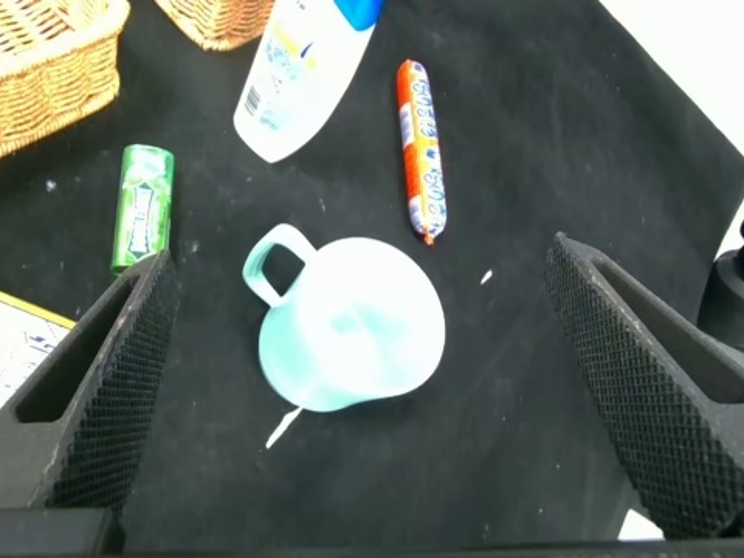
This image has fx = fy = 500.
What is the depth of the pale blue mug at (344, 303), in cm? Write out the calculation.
Real span ≈ 7.6 cm
Edge pixels: (333, 243), (364, 401)
Apparent span = √((364 − 333)² + (401 − 243)²) = 161 px
Distance from the camera = focal length × real span / apparent span = 500 × 7.6 / 161 = 23.6 cm
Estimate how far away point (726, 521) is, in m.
0.072
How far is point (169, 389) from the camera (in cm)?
27.9
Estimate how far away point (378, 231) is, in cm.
37.4
